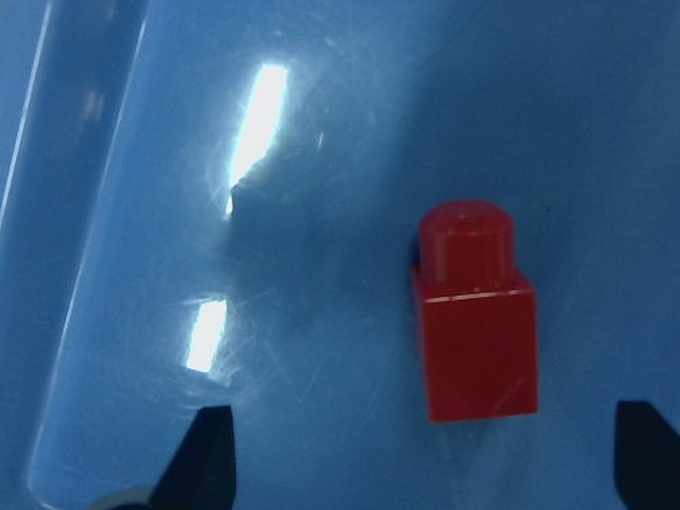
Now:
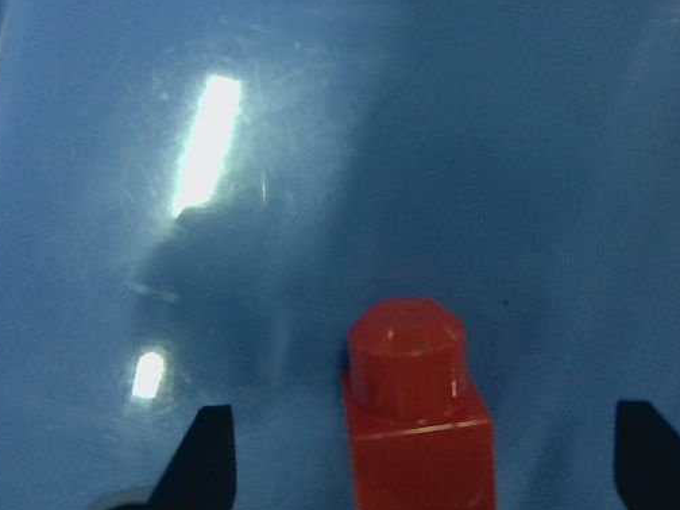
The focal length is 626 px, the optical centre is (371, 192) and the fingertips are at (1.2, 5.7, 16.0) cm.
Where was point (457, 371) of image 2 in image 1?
[506, 252]
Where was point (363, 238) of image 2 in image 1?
[430, 151]
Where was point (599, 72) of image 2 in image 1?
[641, 26]
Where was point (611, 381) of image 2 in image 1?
[638, 281]
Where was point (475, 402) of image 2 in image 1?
[521, 278]
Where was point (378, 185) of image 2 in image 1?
[443, 107]
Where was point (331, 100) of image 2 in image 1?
[406, 37]
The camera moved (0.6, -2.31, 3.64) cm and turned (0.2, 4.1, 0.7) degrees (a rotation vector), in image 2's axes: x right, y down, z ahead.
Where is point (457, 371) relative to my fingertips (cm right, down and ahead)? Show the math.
Same point in image 1: (506, 252)
Lens distortion: small
With the camera's turn undone = (506, 252) rotated by (-0.2, -4.1, -0.7) degrees = (461, 252)
Disparity in y = 252 − 371 = -119 px
Pixels from centre = 252 − 192 = 60 px
Depth = (focal length × move down − pixels from centre × move ahead) ÷ disparity = (626 × (-2.31) − 60 × 3.64) ÷ (-119) = (-1446.06 − 218.4) ÷ (-119) = -1664.46 ÷ (-119) = 14.0 cm
Right of the camera = (x − centre x) × depth ÷ focal length = (457 − 371) × 14.0 ÷ 626 = 1.9 cm
Down from the camera = (y − centre y) × depth ÷ focal length = (371 − 192) × 14.0 ÷ 626 = 4.0 cm
Offset = (right, down, depth) − fingertips = (1.9, 4.0, 14.0) − (1.2, 5.7, 16.0) = (0.7, -1.7, -2.0) cm
Is that point where the fingertips would close? no
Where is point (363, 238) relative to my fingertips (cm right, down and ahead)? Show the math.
Same point in image 1: (430, 151)
Lens distortion: small
With the camera's turn undone = (430, 151) rotated by (-0.2, -4.1, -0.7) degrees = (385, 153)
Disparity in y = 153 − 238 = -85 px
Pixels from centre = 153 − 192 = -39 px
Depth = (focal length × move down − pixels from centre × move ahead) ÷ disparity = (626 × (-2.31) − (-39) × 3.64) ÷ (-85) = (-1446.06 − (-141.96)) ÷ (-85) = -1304.1 ÷ (-85) = 15.3 cm
Right of the camera = (x − centre x) × depth ÷ focal length = (363 − 371) × 15.3 ÷ 626 = -0.2 cm
Down from the camera = (y − centre y) × depth ÷ focal length = (238 − 192) × 15.3 ÷ 626 = 1.1 cm
Offset = (right, down, depth) − fingertips = (-0.2, 1.1, 15.3) − (1.2, 5.7, 16.0) = (-1.4, -4.6, -0.7) cm
Is that point where the fingertips would close? no
